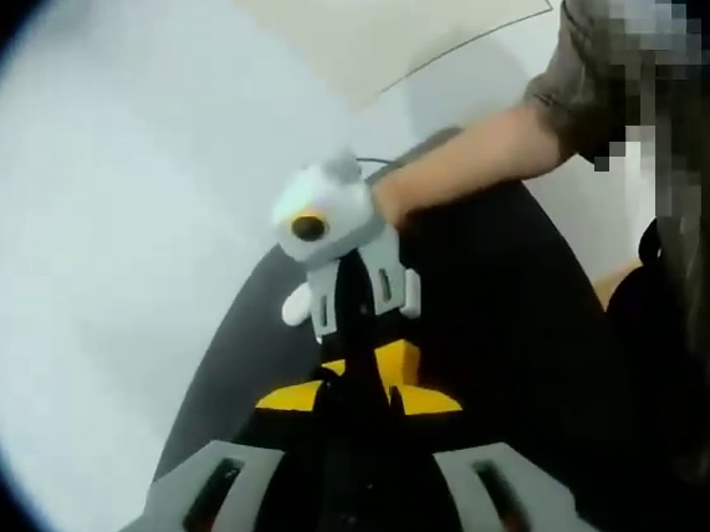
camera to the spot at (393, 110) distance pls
50.7 cm
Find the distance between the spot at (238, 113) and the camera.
53.5 cm
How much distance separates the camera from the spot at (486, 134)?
21.7 cm
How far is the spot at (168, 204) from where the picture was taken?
59.5 cm
